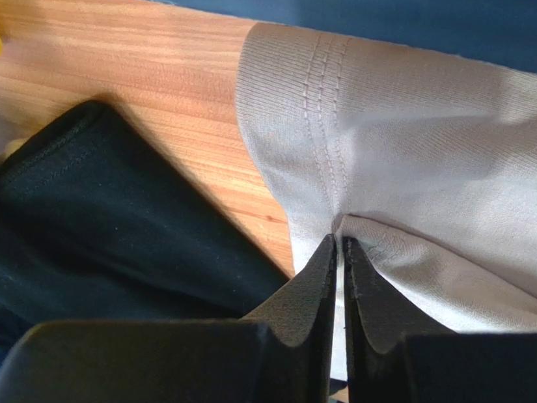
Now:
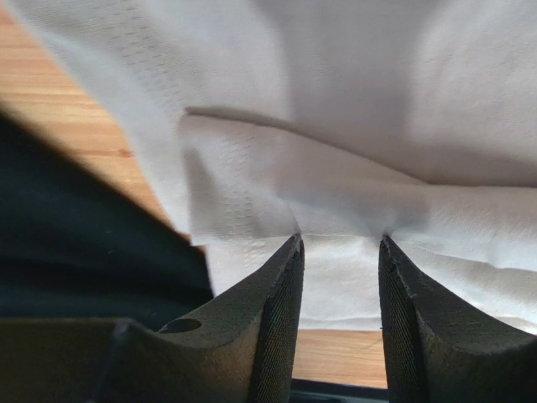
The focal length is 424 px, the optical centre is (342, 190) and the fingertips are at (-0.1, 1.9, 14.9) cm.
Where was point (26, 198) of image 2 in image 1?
[183, 243]
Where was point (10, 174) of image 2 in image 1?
[178, 225]
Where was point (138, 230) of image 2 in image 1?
[262, 276]
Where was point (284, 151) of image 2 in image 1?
[424, 256]
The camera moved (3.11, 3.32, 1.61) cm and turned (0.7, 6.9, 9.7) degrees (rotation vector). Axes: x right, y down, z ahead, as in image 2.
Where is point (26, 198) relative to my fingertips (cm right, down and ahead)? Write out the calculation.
In image 1: (183, 243)
Lens distortion: small
Corrected for the turn = (183, 243) rotated by (-0.7, -6.9, -9.7) degrees = (134, 283)
Shift in x = 134 - 26 = 108 px
Pixels from centre = 134 - 342 = -208 px
Depth = (focal length × move right - pixels from centre × move ahead) / shift = (424 × 3.11 - (-208) × 1.61) / 108 = (1318.64 - (-334.88)) / 108 = 1653.52 / 108 = 15.3 cm
Right of the camera = (x - centre x) × depth / focal length = (26 - 342) × 15.3 / 424 = -11.4 cm
Down from the camera = (y - centre y) × depth / focal length = (198 - 190) × 15.3 / 424 = 0.3 cm
Offset = (right, down, depth) - fingertips = (-11.4, 0.3, 15.3) - (-0.1, 1.9, 14.9) = (-11.3, -1.6, 0.4) cm
Would the fingertips close on that exact spot? no
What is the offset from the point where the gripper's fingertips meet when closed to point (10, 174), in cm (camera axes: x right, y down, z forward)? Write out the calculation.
In image 1: (178, 225)
Lens distortion: small
Corrected for the turn = (178, 225) rotated by (-0.7, -6.9, -9.7) degrees = (125, 265)
Shift in x = 125 - 10 = 115 px
Pixels from centre = 125 - 342 = -217 px
Depth = (focal length × move right - pixels from centre × move ahead) / shift = (424 × 3.11 - (-217) × 1.61) / 115 = (1318.64 - (-349.37)) / 115 = 1668.01 / 115 = 14.5 cm
Right of the camera ≈ -11.5 cm
Down from the camera ≈ -0.6 cm
Offset = (right, down, depth) - fingertips = (-11.5, -0.6, 14.5) - (-0.1, 1.9, 14.9) = (-11.4, -2.5, -0.4) cm
Would the fingertips close on that exact spot? no
